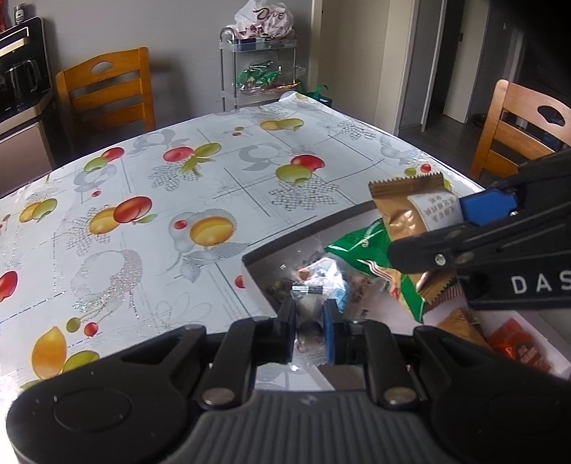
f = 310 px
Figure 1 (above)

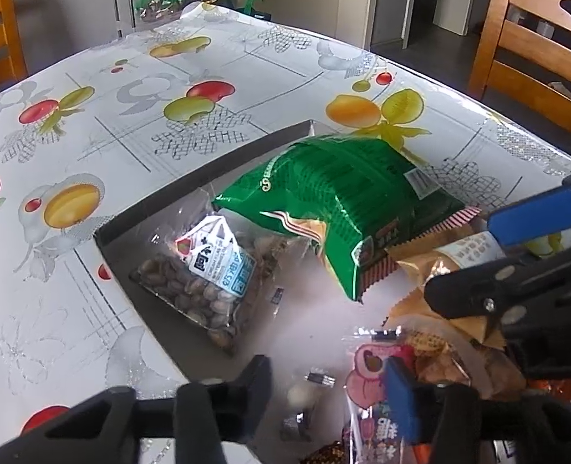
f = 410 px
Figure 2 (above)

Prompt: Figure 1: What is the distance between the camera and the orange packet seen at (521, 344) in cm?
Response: It's about 20.7 centimeters away.

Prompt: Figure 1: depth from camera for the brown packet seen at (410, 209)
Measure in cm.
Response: It's roughly 14.7 centimeters from the lens.

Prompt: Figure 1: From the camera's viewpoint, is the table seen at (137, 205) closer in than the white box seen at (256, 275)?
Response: No.

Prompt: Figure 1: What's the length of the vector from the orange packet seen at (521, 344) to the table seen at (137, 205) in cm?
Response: About 50.0 centimeters apart.

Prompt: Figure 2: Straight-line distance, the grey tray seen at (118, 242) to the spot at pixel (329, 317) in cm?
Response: About 14.0 centimeters apart.

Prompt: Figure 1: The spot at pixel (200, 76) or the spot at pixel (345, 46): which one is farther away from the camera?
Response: Probably the spot at pixel (345, 46).

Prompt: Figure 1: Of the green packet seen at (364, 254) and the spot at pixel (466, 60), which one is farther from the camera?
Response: Looks like the spot at pixel (466, 60).

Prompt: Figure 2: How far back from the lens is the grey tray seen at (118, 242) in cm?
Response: That's 24.9 centimeters.

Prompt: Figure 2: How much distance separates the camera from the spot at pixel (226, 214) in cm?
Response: Approximately 24.6 centimeters.

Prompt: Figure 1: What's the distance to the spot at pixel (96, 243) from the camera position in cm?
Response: 35.3 centimeters from the camera.

